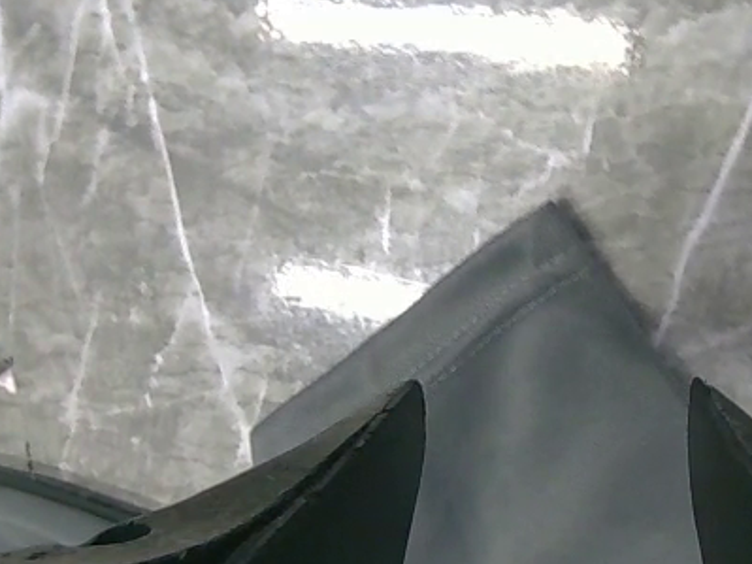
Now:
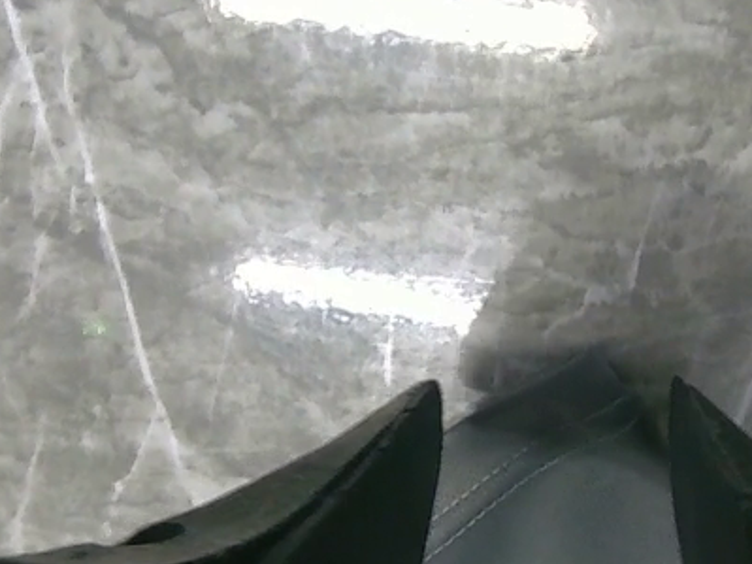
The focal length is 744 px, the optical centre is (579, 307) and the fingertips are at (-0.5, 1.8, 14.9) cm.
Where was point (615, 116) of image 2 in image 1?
[569, 1]
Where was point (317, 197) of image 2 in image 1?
[328, 84]
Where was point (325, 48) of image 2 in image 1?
out of view
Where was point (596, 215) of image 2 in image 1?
[556, 89]
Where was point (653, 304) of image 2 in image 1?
[604, 167]
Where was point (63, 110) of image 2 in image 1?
[125, 18]
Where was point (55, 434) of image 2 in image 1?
[108, 311]
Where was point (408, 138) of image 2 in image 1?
[402, 29]
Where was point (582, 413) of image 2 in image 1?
[547, 268]
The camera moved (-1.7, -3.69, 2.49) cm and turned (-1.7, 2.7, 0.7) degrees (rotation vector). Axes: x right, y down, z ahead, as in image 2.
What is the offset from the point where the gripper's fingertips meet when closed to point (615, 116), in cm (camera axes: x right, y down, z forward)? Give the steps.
In image 1: (569, 1)
Lens distortion: small
With the camera's turn undone = (569, 1) rotated by (1.7, -2.7, -0.7) degrees = (530, -25)
Parallax in y = -25 − 116 = -141 px
Pixels from centre = -25 − 307 = -332 px
Depth = (focal length × move down − pixels from centre × move ahead) / parallax = (744 × (-3.69) − (-332) × 2.49) / (-141) = (-2745.36 − (-826.68)) / (-141) = -1918.68 / (-141) = 13.6 cm
Right of the camera = (x − centre x) × depth / focal length = (615 − 579) × 13.6 / 744 = 0.7 cm
Down from the camera = (y − centre y) × depth / focal length = (116 − 307) × 13.6 / 744 = -3.5 cm
Offset = (right, down, depth) − fingertips = (0.7, -3.5, 13.6) − (-0.5, 1.8, 14.9) = (1.2, -5.3, -1.3) cm
Between the fingers? no
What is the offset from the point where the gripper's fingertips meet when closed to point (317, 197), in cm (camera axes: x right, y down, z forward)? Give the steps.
In image 1: (328, 84)
Lens distortion: small
With the camera's turn undone = (328, 84) rotated by (1.7, -2.7, -0.7) degrees = (283, 59)
Parallax in y = 59 − 197 = -138 px
Pixels from centre = 59 − 307 = -248 px
Depth = (focal length × move down − pixels from centre × move ahead) / parallax = (744 × (-3.69) − (-248) × 2.49) / (-138) = (-2745.36 − (-617.52)) / (-138) = -2127.84 / (-138) = 15.4 cm
Right of the camera = (x − centre x) × depth / focal length = (317 − 579) × 15.4 / 744 = -5.4 cm
Down from the camera = (y − centre y) × depth / focal length = (197 − 307) × 15.4 / 744 = -2.3 cm
Offset = (right, down, depth) − fingertips = (-5.4, -2.3, 15.4) − (-0.5, 1.8, 14.9) = (-4.9, -4.1, 0.5) cm
Between the fingers? no
